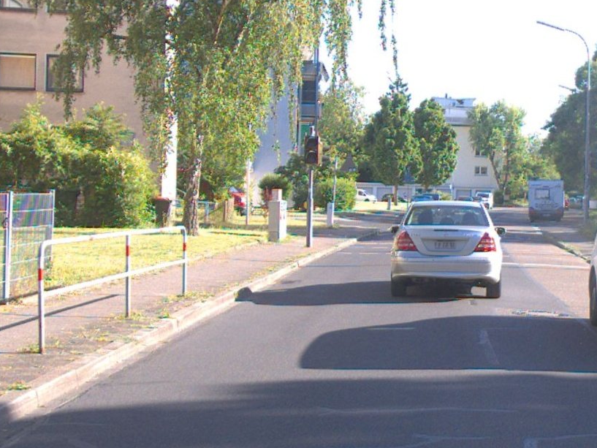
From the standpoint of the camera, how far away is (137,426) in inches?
321

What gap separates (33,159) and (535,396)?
1179 inches

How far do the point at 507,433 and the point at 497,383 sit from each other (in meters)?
2.12

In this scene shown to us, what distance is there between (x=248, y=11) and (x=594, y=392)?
749 inches

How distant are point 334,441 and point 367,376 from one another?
2819mm

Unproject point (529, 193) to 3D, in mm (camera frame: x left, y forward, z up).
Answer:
(-14741, 74560, 1858)

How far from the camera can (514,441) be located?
286 inches

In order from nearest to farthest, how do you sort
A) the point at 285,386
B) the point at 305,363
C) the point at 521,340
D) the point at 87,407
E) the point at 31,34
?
1. the point at 87,407
2. the point at 285,386
3. the point at 305,363
4. the point at 521,340
5. the point at 31,34

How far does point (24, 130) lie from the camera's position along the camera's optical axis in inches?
1538

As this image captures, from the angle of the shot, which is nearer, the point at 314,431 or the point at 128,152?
the point at 314,431

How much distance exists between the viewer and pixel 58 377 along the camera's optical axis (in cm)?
972

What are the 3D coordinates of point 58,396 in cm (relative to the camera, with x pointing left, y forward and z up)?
(185, 954, -128)

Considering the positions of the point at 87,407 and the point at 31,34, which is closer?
the point at 87,407

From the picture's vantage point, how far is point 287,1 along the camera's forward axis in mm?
27775

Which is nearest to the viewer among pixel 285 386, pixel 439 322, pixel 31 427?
pixel 31 427

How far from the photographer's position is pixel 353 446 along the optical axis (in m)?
7.32

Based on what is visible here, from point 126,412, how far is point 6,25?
125 feet

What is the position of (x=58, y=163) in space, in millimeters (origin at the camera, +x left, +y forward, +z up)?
(7231, 37156, 1766)

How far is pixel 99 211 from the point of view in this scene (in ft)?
123

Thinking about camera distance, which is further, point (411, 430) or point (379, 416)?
point (379, 416)

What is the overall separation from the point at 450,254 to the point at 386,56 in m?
15.0

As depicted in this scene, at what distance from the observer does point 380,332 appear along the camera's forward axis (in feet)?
43.5

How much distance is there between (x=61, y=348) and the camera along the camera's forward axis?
11296 millimetres
